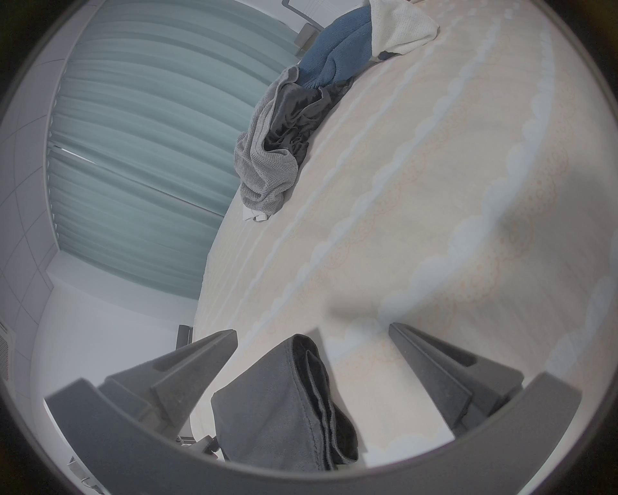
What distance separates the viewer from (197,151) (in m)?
1.082

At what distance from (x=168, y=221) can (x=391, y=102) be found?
1965 millimetres

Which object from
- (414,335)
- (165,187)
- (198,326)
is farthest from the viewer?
(165,187)

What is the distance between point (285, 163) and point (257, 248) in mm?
154

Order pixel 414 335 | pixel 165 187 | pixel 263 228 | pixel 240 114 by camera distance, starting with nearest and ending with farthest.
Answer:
1. pixel 414 335
2. pixel 263 228
3. pixel 240 114
4. pixel 165 187

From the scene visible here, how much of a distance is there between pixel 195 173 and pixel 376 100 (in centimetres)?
155.2

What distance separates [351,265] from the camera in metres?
0.120

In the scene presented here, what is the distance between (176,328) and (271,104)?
114.83 inches

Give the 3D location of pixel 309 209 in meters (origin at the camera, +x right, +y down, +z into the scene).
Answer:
(0.001, -0.046, 0.194)

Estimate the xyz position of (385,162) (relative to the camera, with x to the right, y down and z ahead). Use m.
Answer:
(0.064, -0.072, 0.122)

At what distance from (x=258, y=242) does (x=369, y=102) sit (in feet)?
0.932

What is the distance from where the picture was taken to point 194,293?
2.162 meters

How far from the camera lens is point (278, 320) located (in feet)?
0.568

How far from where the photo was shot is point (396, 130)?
0.120 metres

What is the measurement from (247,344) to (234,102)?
58.77 inches

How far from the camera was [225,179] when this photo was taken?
4.300 ft

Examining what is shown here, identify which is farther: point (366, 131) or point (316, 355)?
point (366, 131)

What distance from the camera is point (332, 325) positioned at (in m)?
0.116

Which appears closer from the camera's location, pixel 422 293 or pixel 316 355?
pixel 422 293

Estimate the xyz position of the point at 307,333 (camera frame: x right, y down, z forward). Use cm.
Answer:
(-0.1, 7.2, 13.3)

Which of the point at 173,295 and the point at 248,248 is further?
the point at 173,295

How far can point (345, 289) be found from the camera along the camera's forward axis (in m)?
0.118

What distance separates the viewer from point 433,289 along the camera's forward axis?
7.2 cm
